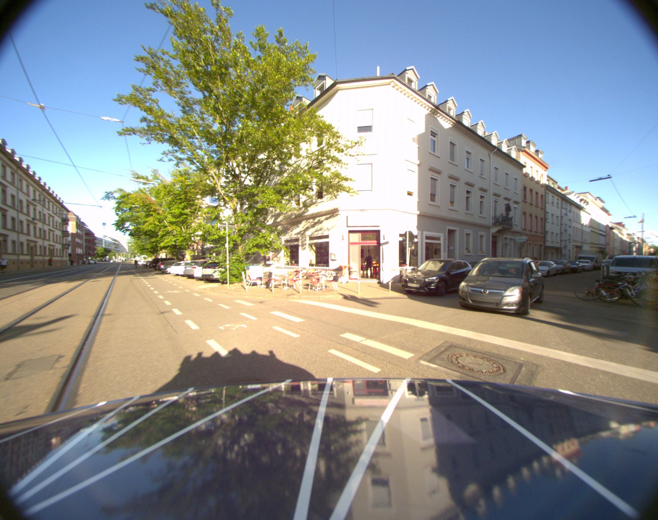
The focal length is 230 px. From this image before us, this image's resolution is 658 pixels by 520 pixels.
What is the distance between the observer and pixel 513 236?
81.9 ft

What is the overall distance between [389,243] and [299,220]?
7.05m

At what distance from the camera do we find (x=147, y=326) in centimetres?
590

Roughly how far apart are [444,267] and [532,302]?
6.22 metres

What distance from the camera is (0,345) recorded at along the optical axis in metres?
4.63

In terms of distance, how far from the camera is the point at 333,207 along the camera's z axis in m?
14.5

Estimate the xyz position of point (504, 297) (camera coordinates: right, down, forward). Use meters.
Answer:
(4.75, 0.95, 6.32)

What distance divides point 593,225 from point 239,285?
252 feet

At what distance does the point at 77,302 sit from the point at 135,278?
42.2ft

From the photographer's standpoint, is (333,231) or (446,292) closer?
(446,292)

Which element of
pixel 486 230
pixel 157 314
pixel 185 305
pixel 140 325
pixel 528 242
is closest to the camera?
pixel 140 325

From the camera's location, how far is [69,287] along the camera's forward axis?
1356cm

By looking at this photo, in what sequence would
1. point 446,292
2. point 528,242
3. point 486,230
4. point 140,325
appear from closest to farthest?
point 140,325 → point 446,292 → point 486,230 → point 528,242

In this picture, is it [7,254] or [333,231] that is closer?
[333,231]

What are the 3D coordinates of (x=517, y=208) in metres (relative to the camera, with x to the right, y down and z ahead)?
(20.89, -5.99, 25.72)

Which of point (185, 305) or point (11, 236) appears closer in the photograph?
point (185, 305)

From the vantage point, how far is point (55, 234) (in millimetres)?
50208

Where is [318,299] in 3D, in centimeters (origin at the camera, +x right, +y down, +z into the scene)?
(-48, 154, 956)

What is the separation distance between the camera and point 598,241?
57.6 m

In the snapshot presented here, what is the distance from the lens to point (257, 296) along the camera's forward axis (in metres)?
10.3

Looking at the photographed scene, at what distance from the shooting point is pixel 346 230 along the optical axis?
1410cm

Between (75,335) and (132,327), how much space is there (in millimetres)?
962

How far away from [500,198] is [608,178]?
9080 mm
